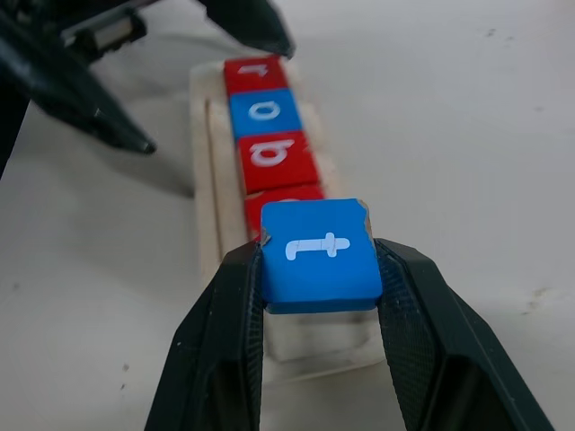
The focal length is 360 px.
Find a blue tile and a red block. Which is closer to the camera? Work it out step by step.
Blue tile: pixel (320, 258), depth ≈ 9.0 cm
Red block: pixel (246, 75), depth ≈ 18.5 cm
Depths: 9.0 < 18.5
Closer: blue tile
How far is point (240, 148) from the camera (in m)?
0.15
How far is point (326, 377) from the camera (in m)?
0.10
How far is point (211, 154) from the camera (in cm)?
15.9
